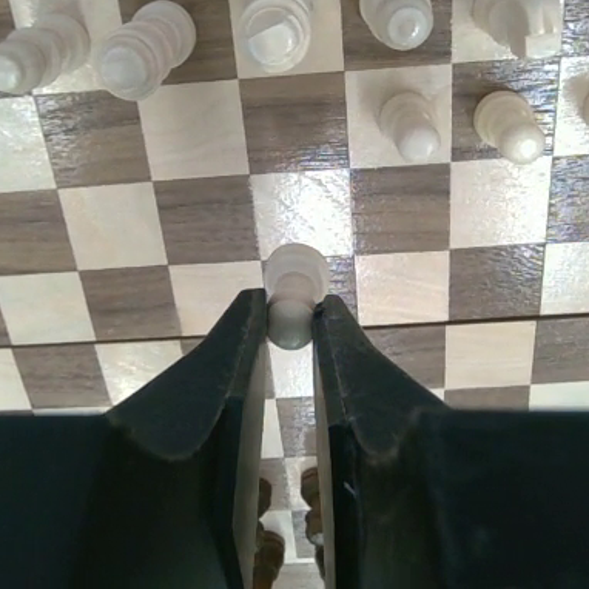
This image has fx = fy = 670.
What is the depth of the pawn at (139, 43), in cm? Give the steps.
Physical size ≈ 1.4 cm
Edges: (122, 26), (169, 73)
Size in the image = sqrt((169 - 122)^2 + (73 - 26)^2) = 66 px
Distance from the camera = focal length * physical size / size in the image = 670 * 1.4 / 66 = 14.2 cm
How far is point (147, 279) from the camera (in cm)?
22.3
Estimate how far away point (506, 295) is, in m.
0.223
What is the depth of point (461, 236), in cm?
21.3
